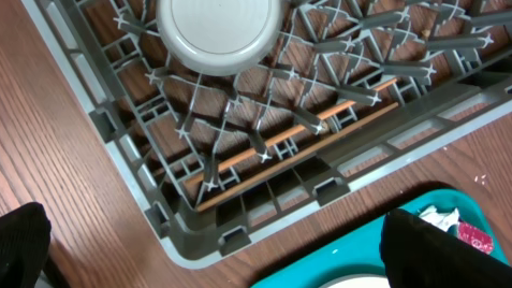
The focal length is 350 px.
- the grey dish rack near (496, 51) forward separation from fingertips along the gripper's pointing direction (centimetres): 29.2
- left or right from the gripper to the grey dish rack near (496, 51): right
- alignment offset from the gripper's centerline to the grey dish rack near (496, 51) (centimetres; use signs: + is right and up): 30.5, -4.6
